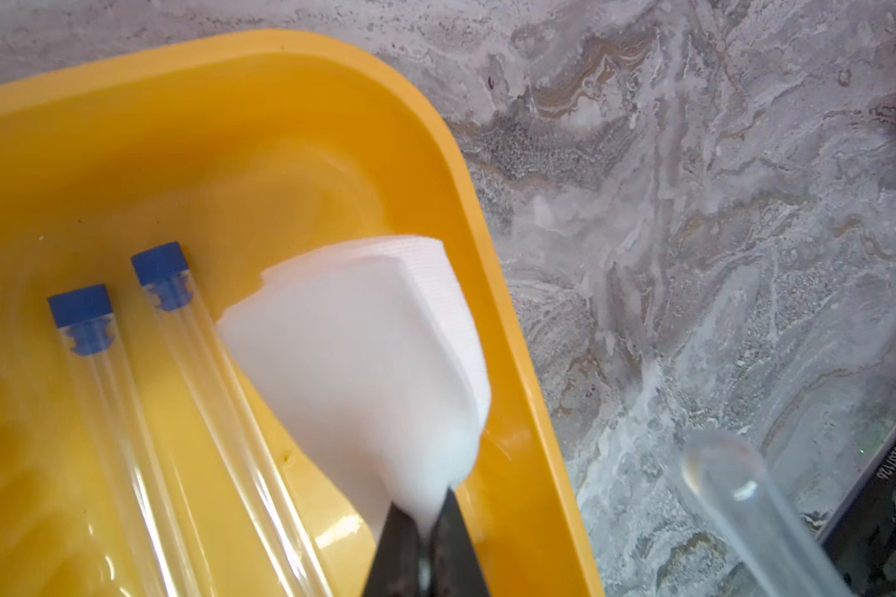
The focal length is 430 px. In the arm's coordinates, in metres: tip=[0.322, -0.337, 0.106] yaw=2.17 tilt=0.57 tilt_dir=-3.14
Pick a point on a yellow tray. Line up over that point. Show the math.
Yellow tray: pixel (479, 259)
Going straight down, the gripper lands at: (353, 393)
Offset right in the picture: about 0.027 m
Offset up in the picture: about 0.050 m
Picture right, in the arm's axes = (cos(yaw), sin(yaw)) = (cos(2.17), sin(2.17)) = (-0.564, 0.826)
Picture up, in the arm's axes = (-sin(yaw), cos(yaw)) = (-0.826, -0.564)
Move = offset right * picture right + offset up * picture up = 0.027 * (-0.564, 0.826) + 0.050 * (-0.826, -0.564) = (-0.057, -0.006) m
New position = tip + move = (0.322, -0.337) + (-0.057, -0.006) = (0.265, -0.343) m
Distance to move = sqrt((-0.057)^2 + (-0.006)^2) = 0.057 m
Already lined up (within 0.02 m)? 0.057 >= 0.02, so no
